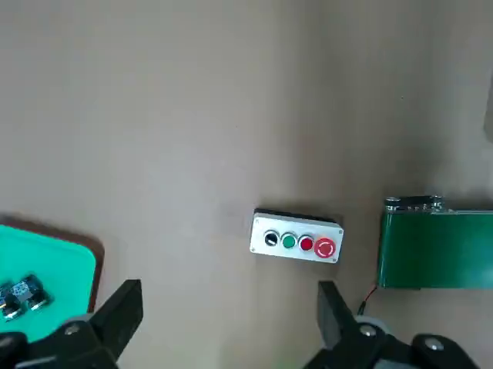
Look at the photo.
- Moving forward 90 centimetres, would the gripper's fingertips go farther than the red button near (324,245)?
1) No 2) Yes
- 2
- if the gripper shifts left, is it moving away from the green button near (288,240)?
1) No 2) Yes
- 2
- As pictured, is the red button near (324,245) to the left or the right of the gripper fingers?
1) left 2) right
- 2
